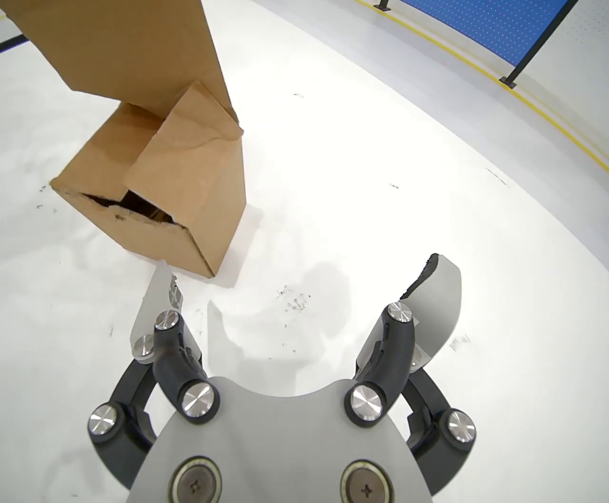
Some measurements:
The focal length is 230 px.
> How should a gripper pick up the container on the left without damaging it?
Grip it gently by a firm edge or flap, without squeezing hard enough to crush it.
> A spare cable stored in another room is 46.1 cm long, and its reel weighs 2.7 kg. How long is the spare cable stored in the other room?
The spare cable is 46.1 cm long.
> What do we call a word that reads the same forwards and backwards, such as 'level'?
A word that reads the same in both directions is called a palindrome.
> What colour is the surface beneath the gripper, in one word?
White
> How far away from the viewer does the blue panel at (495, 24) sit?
149.4 centimetres
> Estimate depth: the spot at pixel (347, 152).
25.6 centimetres
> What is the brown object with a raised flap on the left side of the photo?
A cardboard box
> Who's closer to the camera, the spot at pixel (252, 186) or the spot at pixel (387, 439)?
the spot at pixel (387, 439)
